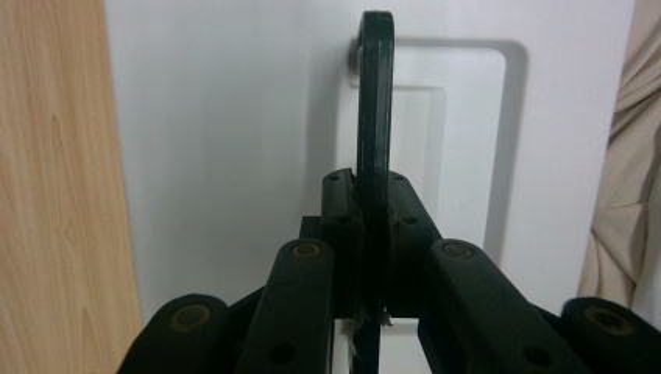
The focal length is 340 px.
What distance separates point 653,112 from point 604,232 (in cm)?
11.0

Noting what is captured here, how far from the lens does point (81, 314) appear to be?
12.45 inches

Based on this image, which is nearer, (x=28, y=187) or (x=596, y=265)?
(x=28, y=187)

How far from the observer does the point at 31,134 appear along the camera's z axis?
10.97 inches

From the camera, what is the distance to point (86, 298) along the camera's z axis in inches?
12.26

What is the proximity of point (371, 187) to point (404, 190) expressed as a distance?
0.65 inches

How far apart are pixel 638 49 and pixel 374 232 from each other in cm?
31.6

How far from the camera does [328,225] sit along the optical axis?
0.08 meters

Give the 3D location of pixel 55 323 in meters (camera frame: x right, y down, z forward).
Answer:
(-0.262, 0.131, 0.320)

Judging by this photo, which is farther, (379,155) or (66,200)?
(66,200)

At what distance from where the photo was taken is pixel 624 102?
285mm

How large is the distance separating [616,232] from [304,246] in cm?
35.5

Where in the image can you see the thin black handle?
(374, 117)

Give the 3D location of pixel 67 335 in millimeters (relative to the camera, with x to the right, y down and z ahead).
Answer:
(-252, 144, 323)

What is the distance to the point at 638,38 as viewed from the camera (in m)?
0.26

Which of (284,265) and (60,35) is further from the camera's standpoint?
(60,35)

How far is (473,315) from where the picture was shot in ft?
0.18

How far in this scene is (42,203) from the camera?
291mm
